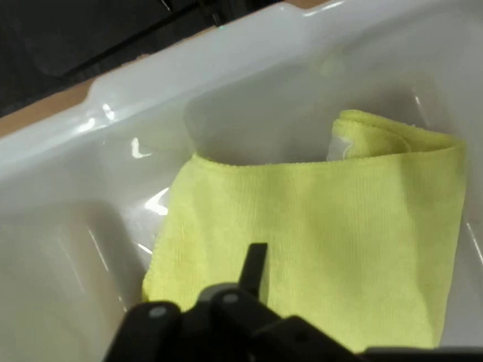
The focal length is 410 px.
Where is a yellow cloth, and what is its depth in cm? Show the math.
Location: (353, 217)
Endpoints: (172, 185), (454, 254)
Size in the image = √((454 - 172)² + (254 - 185)²) = 290 px
True size ≈ 15.2 cm
Depth = focal length × true size / size in the image = 410 × 15.2 / 290 = 21.5 cm
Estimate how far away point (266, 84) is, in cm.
17.2
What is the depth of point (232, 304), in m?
0.11
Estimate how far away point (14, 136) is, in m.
0.14
